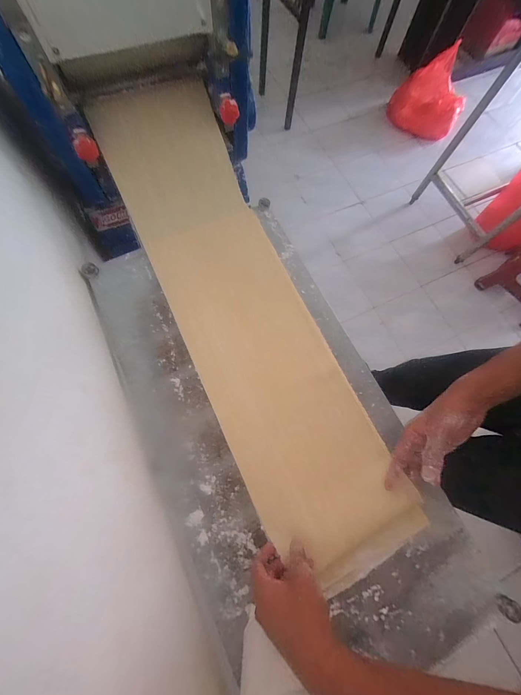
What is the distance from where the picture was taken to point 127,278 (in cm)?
51.1

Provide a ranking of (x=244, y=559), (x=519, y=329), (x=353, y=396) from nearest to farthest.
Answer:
(x=244, y=559) < (x=353, y=396) < (x=519, y=329)

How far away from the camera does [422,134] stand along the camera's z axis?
181.4 centimetres

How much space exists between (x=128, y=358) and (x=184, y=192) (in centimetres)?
34.2

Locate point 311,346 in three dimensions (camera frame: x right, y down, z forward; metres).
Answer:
(0.092, -0.002, 0.498)

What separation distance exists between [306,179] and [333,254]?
537mm

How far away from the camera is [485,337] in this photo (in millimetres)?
1420

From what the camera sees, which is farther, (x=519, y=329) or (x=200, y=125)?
(x=519, y=329)

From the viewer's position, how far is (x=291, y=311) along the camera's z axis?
519 mm

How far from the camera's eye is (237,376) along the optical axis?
0.477 m

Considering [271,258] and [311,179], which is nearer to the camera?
[271,258]

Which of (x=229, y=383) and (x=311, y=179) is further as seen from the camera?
(x=311, y=179)

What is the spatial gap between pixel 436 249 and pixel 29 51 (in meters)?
1.785

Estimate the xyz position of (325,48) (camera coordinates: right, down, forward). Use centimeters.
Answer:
(39.8, -184.2, 168.8)

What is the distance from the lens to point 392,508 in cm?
40.0

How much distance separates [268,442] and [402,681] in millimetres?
275

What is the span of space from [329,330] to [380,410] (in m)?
0.163

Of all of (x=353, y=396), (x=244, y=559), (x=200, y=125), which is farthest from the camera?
(x=200, y=125)

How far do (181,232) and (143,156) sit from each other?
0.486 feet

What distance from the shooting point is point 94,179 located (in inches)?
21.36

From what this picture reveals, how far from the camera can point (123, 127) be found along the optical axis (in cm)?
48.5

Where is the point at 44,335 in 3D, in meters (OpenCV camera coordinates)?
(-0.418, -0.024, 0.531)

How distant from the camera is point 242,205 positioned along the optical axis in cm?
55.9
